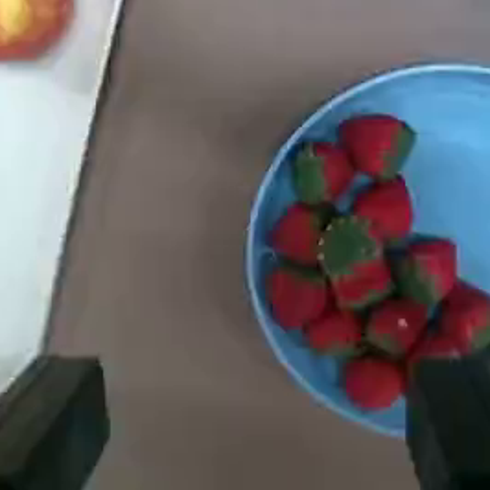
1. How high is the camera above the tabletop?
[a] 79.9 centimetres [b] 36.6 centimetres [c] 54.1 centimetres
b
